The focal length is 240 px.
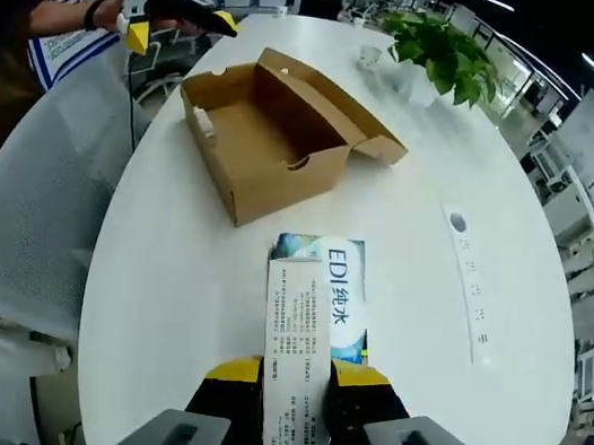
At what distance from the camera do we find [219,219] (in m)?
0.30

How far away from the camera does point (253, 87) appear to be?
0.43 metres

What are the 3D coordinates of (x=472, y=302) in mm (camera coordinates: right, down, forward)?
(285, 119, 293)

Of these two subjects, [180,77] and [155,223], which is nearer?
[155,223]

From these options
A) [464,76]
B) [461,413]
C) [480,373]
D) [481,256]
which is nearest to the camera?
[461,413]

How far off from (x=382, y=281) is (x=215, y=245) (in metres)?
0.22

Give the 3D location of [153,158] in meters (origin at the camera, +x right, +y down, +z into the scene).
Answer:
(-0.246, -0.117, 0.348)

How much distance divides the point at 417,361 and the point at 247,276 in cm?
24.3

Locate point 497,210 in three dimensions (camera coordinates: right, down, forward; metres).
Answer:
(0.477, -0.045, 0.424)

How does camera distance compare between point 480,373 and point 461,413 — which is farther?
point 480,373

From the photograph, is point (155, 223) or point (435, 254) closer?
point (155, 223)

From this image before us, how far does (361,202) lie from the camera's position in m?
0.35

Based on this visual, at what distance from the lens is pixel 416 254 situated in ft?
1.05

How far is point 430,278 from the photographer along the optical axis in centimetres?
30.4

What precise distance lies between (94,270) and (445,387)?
515mm

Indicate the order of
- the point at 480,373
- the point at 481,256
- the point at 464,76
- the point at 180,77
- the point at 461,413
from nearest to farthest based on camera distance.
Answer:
the point at 461,413 < the point at 480,373 < the point at 481,256 < the point at 464,76 < the point at 180,77

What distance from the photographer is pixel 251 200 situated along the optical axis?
26.8 centimetres

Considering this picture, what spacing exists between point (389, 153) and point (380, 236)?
129mm

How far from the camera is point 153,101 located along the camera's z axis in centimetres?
169.4

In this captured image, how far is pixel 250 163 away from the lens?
35.7 centimetres

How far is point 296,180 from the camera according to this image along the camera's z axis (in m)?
0.28

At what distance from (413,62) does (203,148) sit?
581mm

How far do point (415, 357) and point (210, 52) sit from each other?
953 mm
